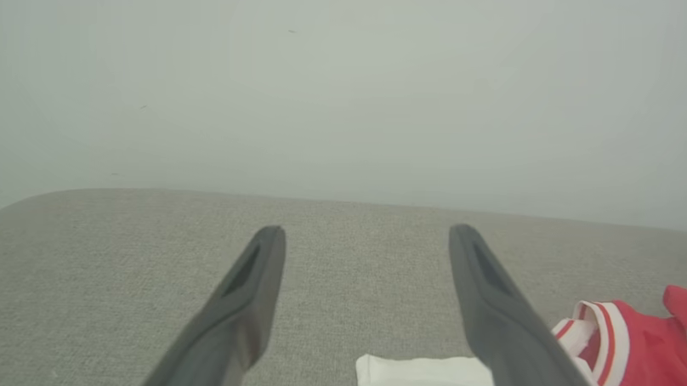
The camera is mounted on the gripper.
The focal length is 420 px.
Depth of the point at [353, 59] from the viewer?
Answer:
Around 567 mm.
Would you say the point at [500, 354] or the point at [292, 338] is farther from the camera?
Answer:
The more distant is the point at [292, 338].
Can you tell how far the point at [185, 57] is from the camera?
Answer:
Maybe 582 mm.
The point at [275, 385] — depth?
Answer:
Around 249 mm.
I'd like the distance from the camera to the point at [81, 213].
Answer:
Close to 432 mm.
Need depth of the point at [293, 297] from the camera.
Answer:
Roughly 319 mm.
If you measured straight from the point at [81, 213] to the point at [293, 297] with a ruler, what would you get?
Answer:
That's roughly 256 mm.
